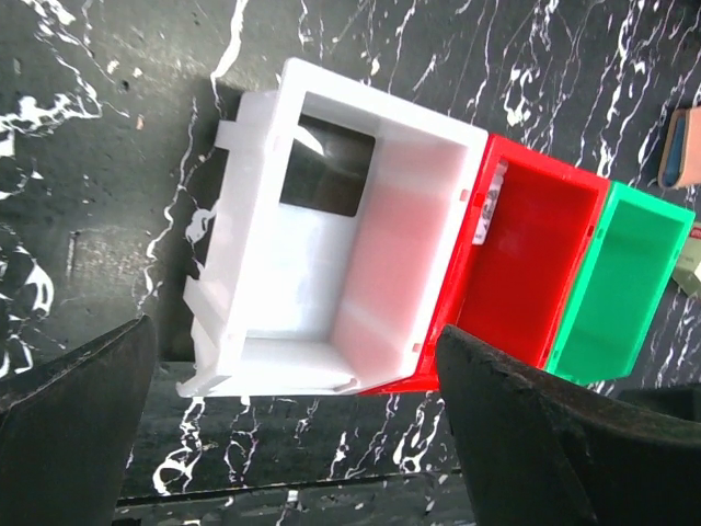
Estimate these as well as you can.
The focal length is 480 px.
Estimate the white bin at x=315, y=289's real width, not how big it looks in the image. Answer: 12.8 centimeters
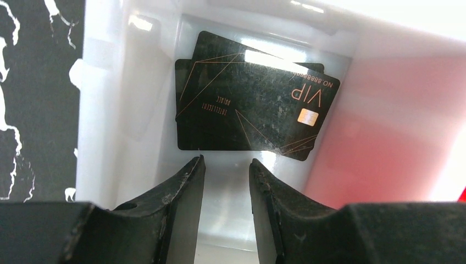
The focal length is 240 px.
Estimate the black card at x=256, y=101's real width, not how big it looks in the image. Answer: 5.2 centimeters
